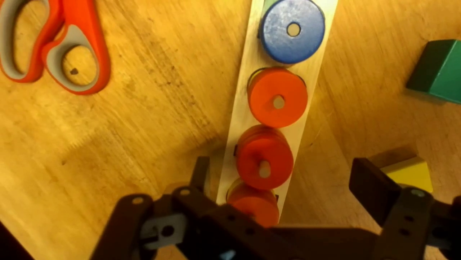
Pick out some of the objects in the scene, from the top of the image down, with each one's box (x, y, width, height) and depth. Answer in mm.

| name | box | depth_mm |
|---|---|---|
| orange scissors | [0, 0, 111, 95] | 176 |
| blue wooden disc | [259, 0, 66, 64] | 154 |
| wooden peg stacking toy | [216, 0, 121, 217] | 154 |
| green wooden block | [407, 40, 54, 64] | 164 |
| orange wooden disc | [248, 68, 60, 60] | 156 |
| orange wooden disc | [236, 125, 58, 65] | 164 |
| yellow wooden block | [381, 157, 52, 35] | 196 |
| orange wooden disc | [227, 183, 52, 45] | 174 |

